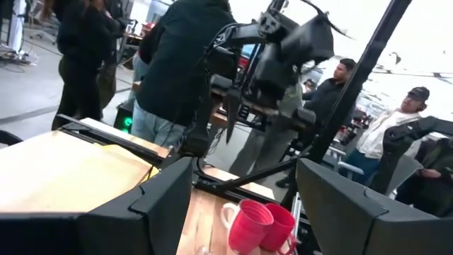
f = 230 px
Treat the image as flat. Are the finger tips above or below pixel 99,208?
above
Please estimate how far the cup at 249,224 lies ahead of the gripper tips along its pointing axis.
0.303 metres
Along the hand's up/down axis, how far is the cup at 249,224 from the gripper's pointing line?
down by 0.310 metres
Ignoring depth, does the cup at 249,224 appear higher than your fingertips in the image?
no
